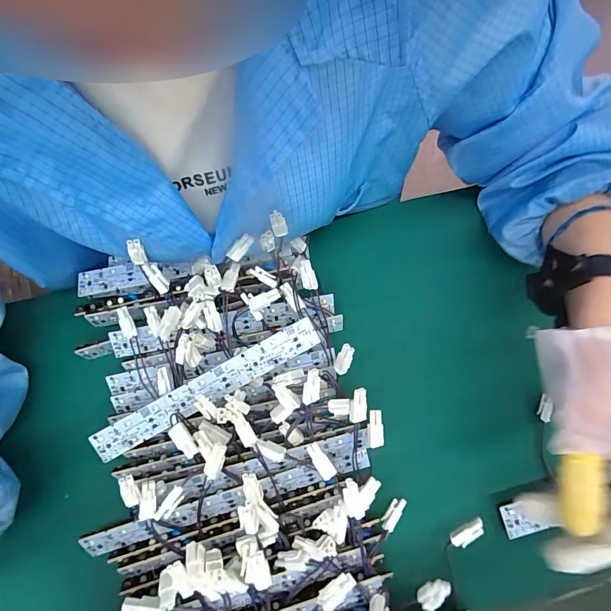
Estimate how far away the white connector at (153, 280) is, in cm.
29.3
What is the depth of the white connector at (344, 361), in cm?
29.8
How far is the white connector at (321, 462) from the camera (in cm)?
26.7
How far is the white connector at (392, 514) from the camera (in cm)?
29.4
